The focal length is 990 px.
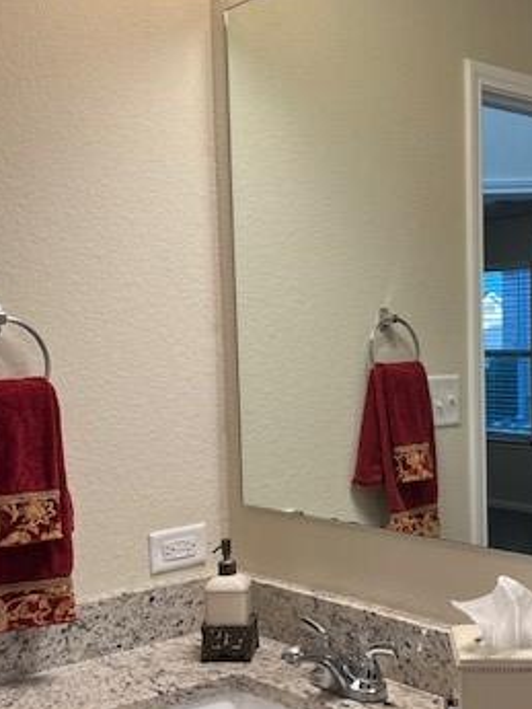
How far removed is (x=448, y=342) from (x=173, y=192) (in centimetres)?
60

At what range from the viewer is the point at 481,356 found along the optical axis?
1365 millimetres

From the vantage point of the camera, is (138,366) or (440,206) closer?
(440,206)

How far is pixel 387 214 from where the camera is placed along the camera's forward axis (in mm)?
1536

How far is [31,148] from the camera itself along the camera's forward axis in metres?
1.60

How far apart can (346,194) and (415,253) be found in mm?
187

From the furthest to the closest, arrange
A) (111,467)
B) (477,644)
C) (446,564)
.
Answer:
(111,467), (446,564), (477,644)

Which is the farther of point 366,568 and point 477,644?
point 366,568

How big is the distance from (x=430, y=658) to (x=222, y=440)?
598 mm

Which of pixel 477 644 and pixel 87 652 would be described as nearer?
pixel 477 644

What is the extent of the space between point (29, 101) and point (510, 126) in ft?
2.44

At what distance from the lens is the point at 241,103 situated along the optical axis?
1757mm

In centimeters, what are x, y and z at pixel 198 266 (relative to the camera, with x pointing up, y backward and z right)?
(16, -179, -12)

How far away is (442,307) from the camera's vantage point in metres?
1.43

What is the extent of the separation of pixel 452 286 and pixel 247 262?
1.54 feet

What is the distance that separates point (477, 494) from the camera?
1367 mm

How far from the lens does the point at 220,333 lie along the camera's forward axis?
5.97ft

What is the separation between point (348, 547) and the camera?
1587 millimetres

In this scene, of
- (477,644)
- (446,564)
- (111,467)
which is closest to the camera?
(477,644)

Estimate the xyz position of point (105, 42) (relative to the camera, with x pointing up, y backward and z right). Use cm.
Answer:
(51, -167, -26)

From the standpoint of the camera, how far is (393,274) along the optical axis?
1524 millimetres

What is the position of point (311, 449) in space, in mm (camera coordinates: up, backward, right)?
(-161, -1681, 77)

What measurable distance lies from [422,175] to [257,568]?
75 cm
